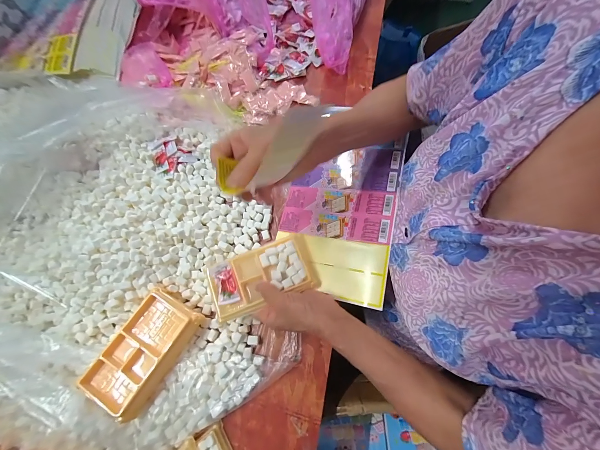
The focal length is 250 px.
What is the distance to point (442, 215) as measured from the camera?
25.2 centimetres

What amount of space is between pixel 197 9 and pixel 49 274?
21.98 inches

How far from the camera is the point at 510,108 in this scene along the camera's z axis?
0.197m

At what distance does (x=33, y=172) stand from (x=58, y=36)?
0.919 feet

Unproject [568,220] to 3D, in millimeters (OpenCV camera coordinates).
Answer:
(167, -3, 157)

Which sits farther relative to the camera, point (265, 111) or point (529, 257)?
point (265, 111)

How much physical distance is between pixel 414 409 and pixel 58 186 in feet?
2.177

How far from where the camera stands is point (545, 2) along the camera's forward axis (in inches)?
6.93

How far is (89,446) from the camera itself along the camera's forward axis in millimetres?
320

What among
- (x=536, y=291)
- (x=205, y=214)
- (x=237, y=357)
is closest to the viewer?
(x=536, y=291)

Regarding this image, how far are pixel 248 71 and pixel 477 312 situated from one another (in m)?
0.541

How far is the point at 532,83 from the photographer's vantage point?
18.2 centimetres

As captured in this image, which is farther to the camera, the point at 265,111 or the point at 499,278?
the point at 265,111

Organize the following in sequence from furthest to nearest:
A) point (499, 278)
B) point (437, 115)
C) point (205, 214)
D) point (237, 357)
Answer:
1. point (205, 214)
2. point (237, 357)
3. point (437, 115)
4. point (499, 278)

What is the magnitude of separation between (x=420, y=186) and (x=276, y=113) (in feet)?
1.056

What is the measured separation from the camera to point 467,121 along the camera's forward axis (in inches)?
9.33

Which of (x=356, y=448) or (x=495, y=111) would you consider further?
(x=356, y=448)

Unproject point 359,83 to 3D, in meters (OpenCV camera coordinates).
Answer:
(0.117, -0.280, 0.499)

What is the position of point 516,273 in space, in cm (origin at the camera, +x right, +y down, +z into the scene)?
(15.6, 3.5, 18.2)

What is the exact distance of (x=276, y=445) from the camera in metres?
0.321

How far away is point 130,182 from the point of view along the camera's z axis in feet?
1.463

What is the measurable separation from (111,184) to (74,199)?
0.321ft

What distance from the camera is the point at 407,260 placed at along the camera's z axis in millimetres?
301
